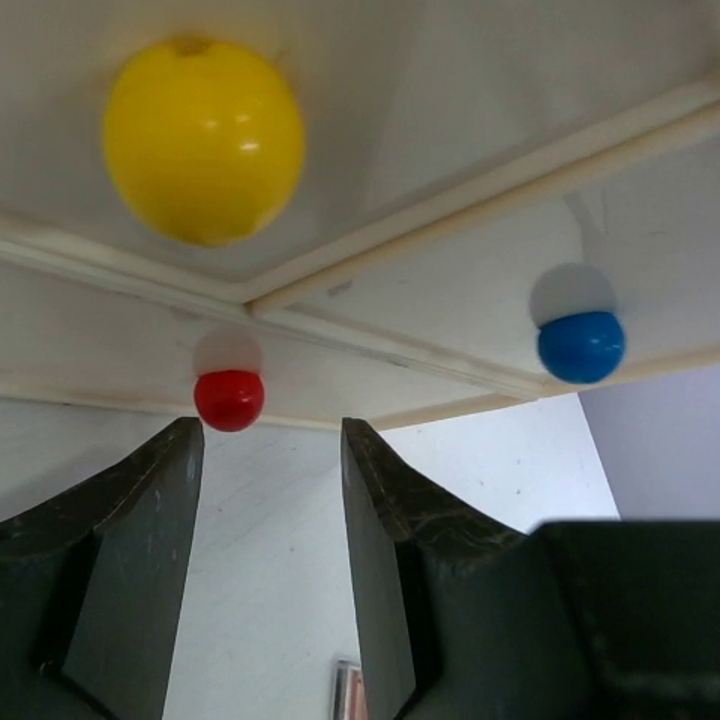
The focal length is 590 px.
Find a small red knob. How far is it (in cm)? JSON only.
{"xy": [228, 399], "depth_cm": 15.4}
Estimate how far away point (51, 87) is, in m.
0.060
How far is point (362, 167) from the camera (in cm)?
7.7
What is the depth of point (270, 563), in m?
0.208
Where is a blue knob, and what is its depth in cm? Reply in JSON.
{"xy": [579, 345], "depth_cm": 12.9}
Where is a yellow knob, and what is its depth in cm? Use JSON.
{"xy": [204, 140], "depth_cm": 5.5}
